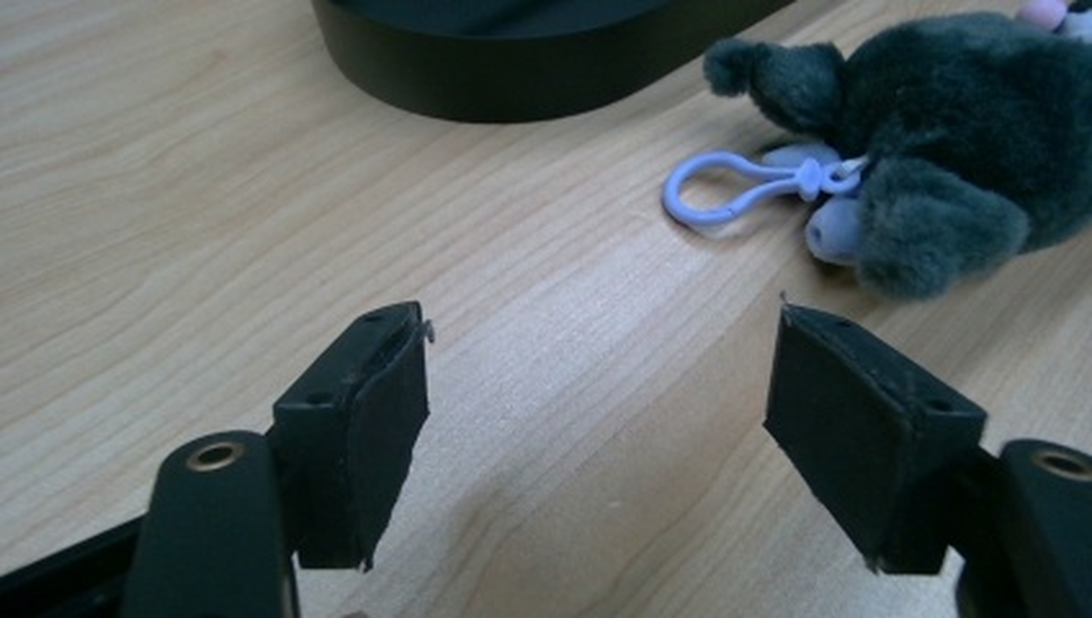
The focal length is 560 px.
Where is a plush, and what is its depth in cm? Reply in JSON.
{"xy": [954, 101], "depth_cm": 12.8}
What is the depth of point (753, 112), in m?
0.193
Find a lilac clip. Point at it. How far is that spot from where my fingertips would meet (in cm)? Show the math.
Where the fingertips would meet: at (593, 346), depth ≈ 11.4 cm
Lilac clip: at (812, 178), depth ≈ 15.2 cm
Forward = object depth − fingertip depth = 15.2 − 11.4 = 3.8 cm
Right of the fingertips ≈ 6.3 cm
Down from the fingertips ≈ -4.3 cm
Distance = √(forward² + right² + down²) = √(3.8² + 6.3² + (-4.3)²) = 8.5 cm
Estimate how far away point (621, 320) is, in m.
0.147
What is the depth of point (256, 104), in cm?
19.8
